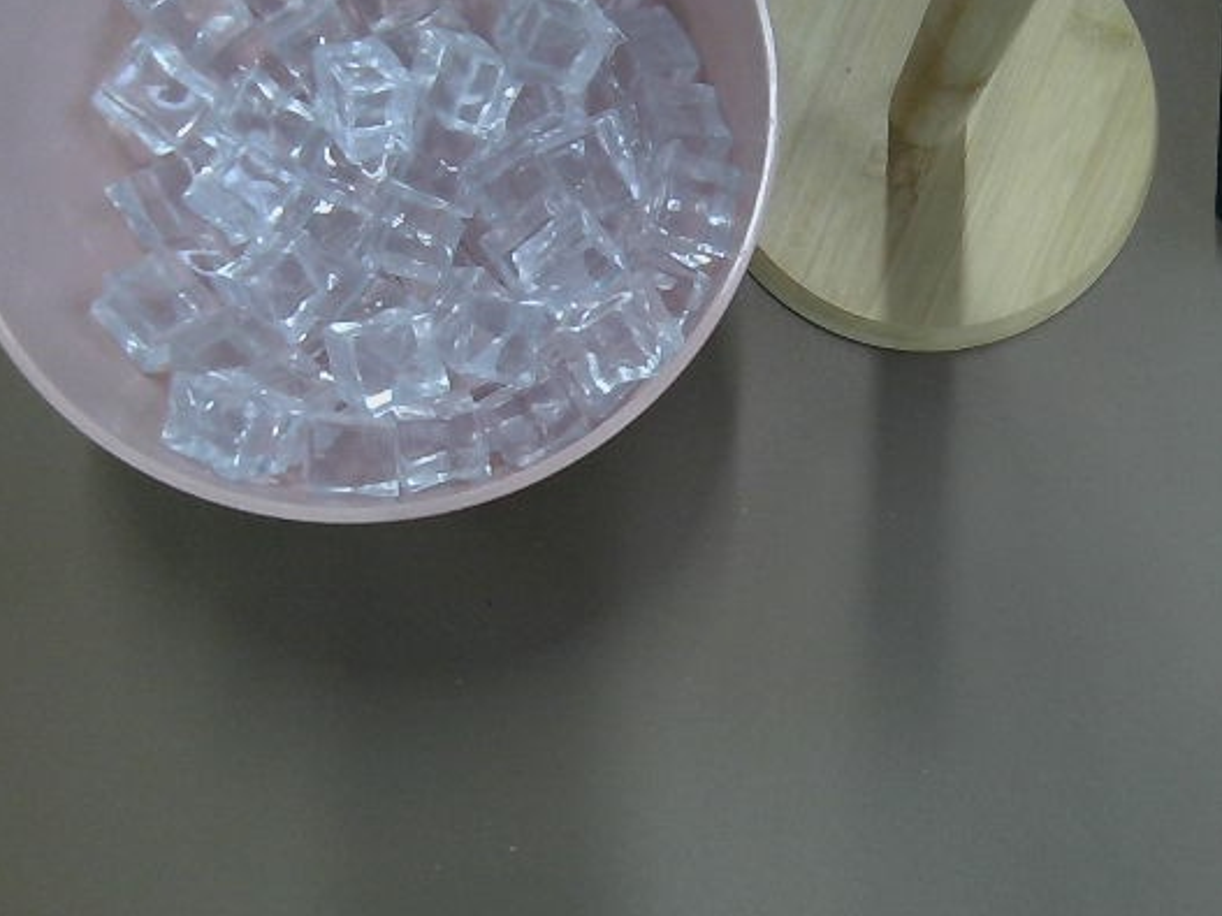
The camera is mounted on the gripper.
1. How wide should I open the fingers to get around the ice at (362, 86)? Roughly is fine.
~1 inch.
2. Which is closer to the camera if you compare the ice at (362, 86) and the wooden stand at (965, 161)?
The ice.
